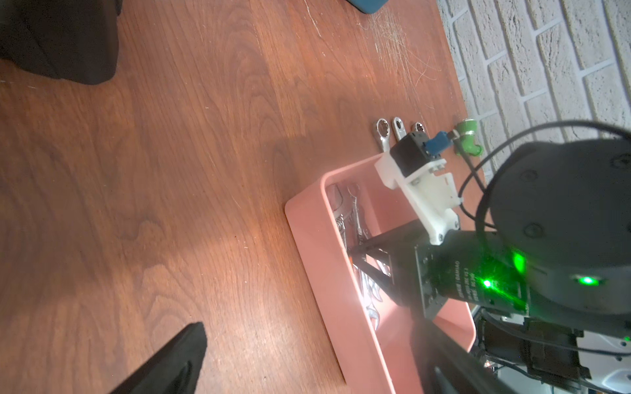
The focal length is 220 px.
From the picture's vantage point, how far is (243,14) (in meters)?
0.251

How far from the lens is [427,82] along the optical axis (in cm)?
48.8

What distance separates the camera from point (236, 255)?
0.206 meters

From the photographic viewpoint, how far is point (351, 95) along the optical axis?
336 millimetres

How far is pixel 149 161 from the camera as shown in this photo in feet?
0.589

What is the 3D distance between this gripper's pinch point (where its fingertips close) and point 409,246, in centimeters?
12.7

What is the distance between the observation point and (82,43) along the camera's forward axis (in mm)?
129

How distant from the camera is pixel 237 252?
0.678 feet

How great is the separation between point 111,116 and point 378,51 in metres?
0.403

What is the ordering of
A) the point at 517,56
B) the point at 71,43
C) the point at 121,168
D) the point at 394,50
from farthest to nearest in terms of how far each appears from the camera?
the point at 517,56
the point at 394,50
the point at 121,168
the point at 71,43

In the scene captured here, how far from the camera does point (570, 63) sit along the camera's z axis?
486mm

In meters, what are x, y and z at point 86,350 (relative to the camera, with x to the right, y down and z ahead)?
(-0.149, 0.093, 0.144)

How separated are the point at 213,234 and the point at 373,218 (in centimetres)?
20.9

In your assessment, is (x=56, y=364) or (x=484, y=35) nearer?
(x=56, y=364)

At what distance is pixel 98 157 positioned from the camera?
0.533ft

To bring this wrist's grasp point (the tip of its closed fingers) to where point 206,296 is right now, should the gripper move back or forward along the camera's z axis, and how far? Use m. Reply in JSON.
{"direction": "forward", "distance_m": 0.092}

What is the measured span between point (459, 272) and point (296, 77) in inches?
10.43

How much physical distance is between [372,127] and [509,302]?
265mm

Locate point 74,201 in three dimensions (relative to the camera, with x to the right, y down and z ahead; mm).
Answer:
(-164, 2, 152)

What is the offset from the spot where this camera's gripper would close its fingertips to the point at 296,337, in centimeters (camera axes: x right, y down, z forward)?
(-1.6, 8.2, 13.1)

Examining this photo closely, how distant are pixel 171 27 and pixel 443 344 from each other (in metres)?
0.294

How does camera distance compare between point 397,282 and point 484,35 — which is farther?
point 484,35

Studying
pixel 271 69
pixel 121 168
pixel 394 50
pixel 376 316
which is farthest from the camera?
pixel 394 50

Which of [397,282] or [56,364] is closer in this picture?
[56,364]

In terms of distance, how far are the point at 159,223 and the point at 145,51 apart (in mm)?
140

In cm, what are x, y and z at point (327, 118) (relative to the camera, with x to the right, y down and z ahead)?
(2.1, -10.2, 30.0)

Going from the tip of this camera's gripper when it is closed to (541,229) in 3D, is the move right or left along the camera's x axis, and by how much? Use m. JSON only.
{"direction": "right", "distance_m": 0.122}
